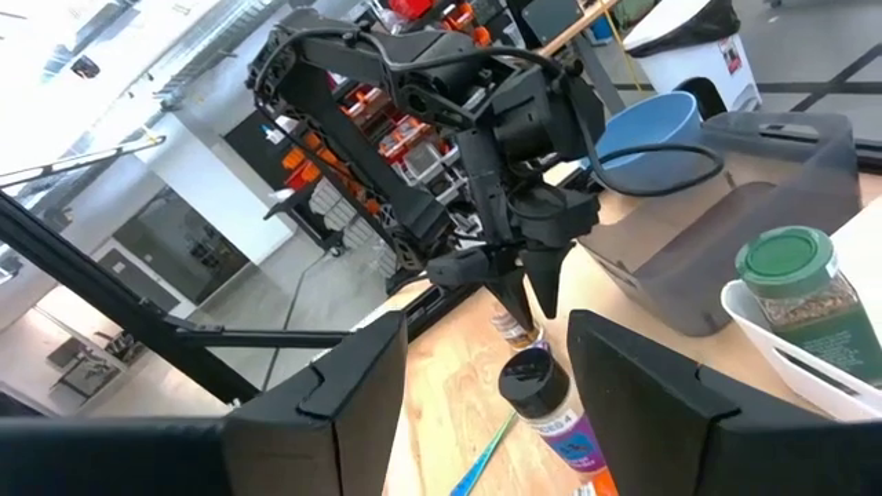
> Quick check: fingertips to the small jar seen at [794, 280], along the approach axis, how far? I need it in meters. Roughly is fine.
0.11
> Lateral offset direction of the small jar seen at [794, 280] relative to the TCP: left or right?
right
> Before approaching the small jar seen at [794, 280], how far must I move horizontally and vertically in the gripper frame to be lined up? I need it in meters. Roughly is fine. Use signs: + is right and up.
0.17, -0.04
